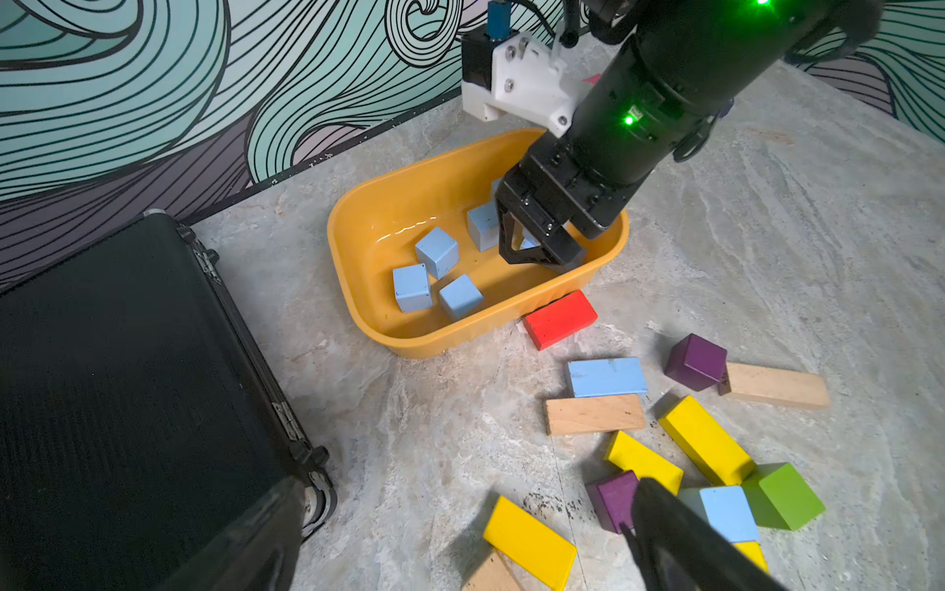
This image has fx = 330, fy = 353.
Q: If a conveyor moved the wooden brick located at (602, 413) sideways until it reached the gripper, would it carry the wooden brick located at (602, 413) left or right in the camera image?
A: left
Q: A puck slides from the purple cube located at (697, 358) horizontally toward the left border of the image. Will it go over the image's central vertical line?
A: yes
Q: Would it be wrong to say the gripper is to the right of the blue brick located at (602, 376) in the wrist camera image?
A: yes
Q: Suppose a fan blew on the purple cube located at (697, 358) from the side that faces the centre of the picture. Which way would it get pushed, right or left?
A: right
